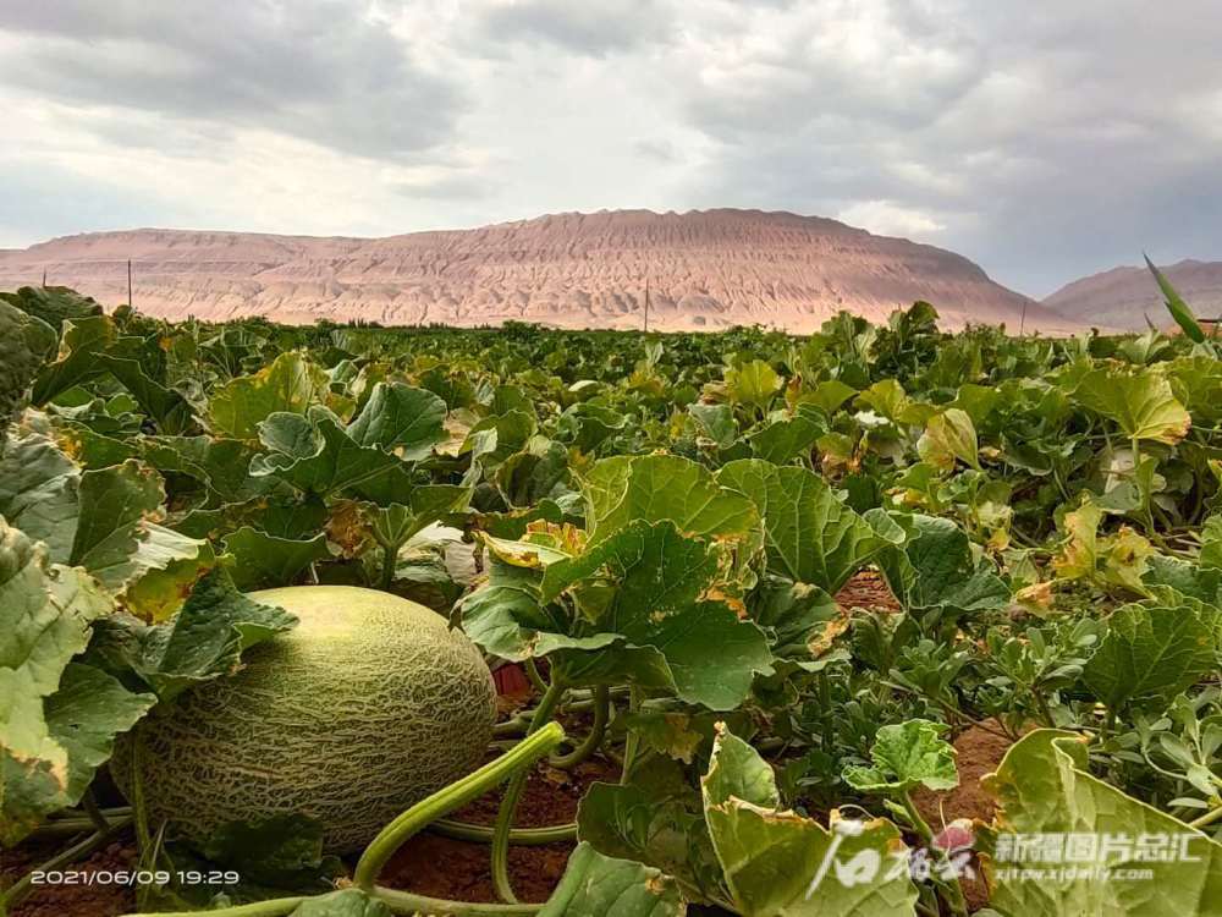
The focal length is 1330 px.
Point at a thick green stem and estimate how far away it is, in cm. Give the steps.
Pixel: (517, 794)
Edges: (497, 896), (554, 674)
Apparent size = √((554 - 497)² + (896 - 674)²) = 229 px
True size ≈ 15.0 cm
Depth = focal length × true size / apparent size = 1330 × 15.0 / 229 = 87.1 cm
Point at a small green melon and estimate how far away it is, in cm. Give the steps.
Pixel: (320, 721)
Edges: (122, 788), (485, 666)
Apparent size = √((485 - 122)² + (788 - 666)²) = 383 px
True size ≈ 26.5 cm
Depth = focal length × true size / apparent size = 1330 × 26.5 / 383 = 92.0 cm
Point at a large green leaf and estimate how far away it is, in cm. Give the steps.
Pixel: (669, 611)
Edges: (593, 548), (749, 680)
Apparent size = √((749 - 593)² + (680 - 548)²) = 204 px
True size ≈ 12.3 cm
Depth = focal length × true size / apparent size = 1330 × 12.3 / 204 = 80.2 cm
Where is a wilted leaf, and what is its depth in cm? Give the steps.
Pixel: (265, 396)
Edges: (208, 423), (320, 369)
Apparent size = √((320 - 208)² + (423 - 369)²) = 124 px
True size ≈ 12.2 cm
Depth = focal length × true size / apparent size = 1330 × 12.2 / 124 = 130.9 cm
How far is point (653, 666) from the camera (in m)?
0.807
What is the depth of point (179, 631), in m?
0.863
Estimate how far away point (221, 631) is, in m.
0.868
